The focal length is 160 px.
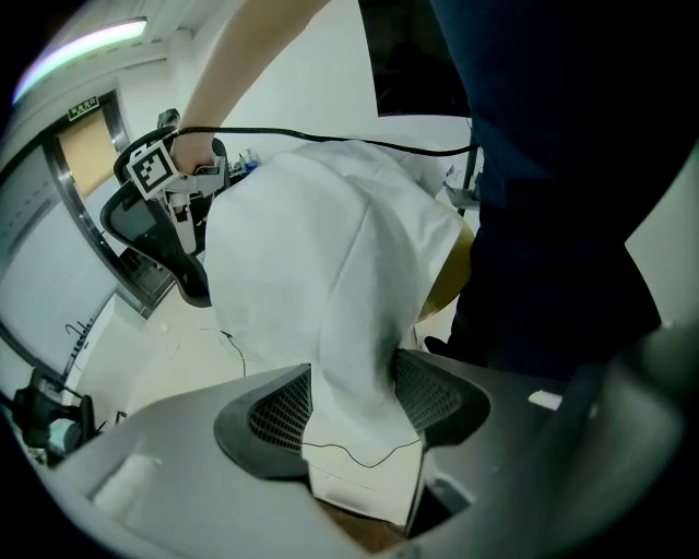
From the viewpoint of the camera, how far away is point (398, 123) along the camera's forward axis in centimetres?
84.0

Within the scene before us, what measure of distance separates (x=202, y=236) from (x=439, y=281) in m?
0.776

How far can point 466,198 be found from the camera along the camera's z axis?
0.668m

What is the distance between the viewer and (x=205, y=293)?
0.611m

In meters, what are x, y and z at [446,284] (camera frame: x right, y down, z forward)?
(0.152, 0.016, 0.247)

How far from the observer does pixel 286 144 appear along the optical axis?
1.157 meters

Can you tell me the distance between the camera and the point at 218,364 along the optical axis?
0.856 metres

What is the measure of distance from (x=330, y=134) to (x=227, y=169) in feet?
3.064

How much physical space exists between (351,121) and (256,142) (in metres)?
0.967

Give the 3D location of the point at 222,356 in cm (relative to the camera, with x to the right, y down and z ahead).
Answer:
(-89.6, 56.4, 89.6)

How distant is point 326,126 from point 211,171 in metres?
1.210

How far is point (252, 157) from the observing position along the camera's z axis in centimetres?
132.1

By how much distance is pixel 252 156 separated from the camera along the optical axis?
131.1cm

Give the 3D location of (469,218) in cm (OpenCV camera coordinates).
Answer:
(90.8, -43.7, 109.3)

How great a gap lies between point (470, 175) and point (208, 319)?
2.143 m

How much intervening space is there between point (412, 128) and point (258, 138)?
1.345 metres

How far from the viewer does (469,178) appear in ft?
2.316

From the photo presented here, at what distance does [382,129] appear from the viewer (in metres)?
0.897
